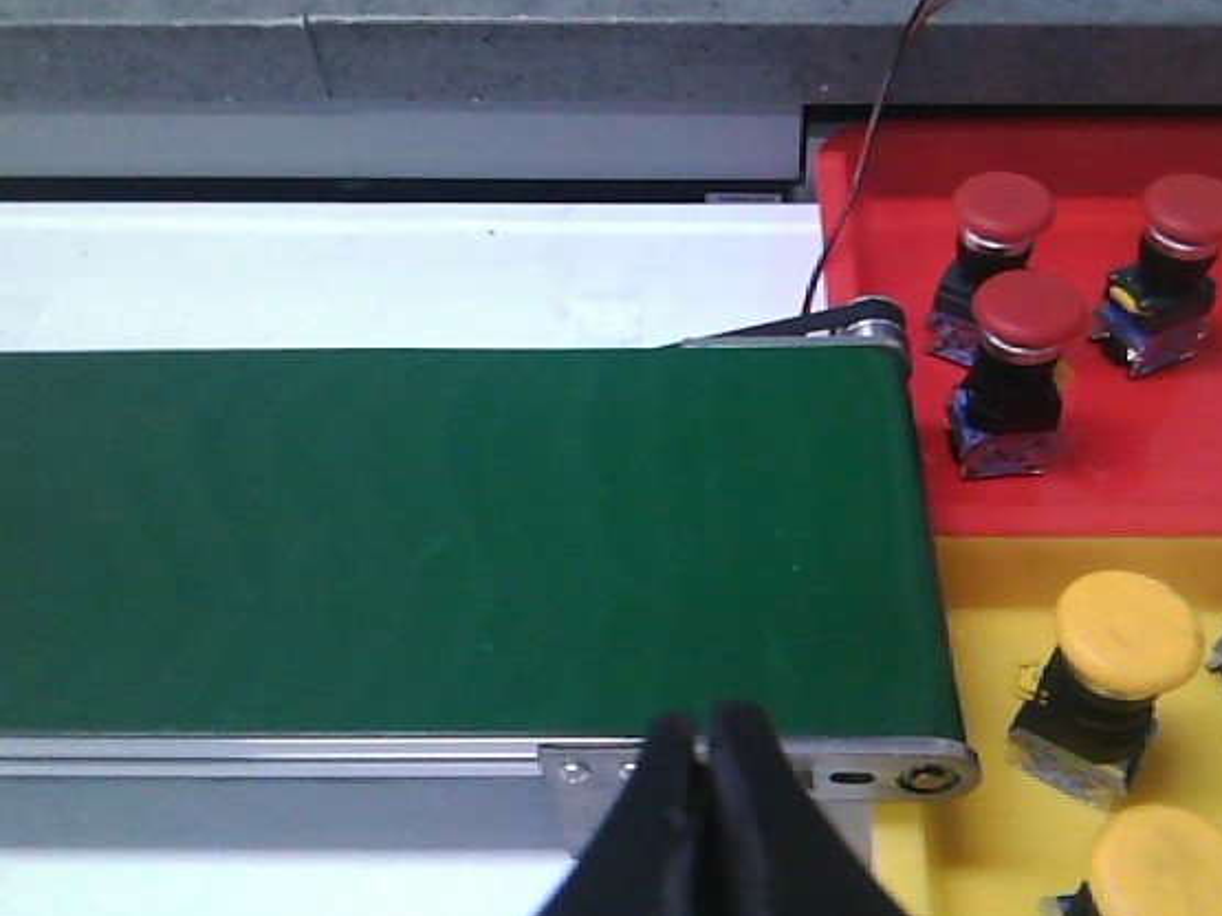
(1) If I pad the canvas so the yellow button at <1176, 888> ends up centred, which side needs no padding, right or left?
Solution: left
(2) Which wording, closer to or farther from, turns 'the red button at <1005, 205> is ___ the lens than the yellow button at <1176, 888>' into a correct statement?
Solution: farther from
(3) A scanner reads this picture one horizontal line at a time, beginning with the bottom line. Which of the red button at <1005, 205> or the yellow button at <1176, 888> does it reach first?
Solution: the yellow button
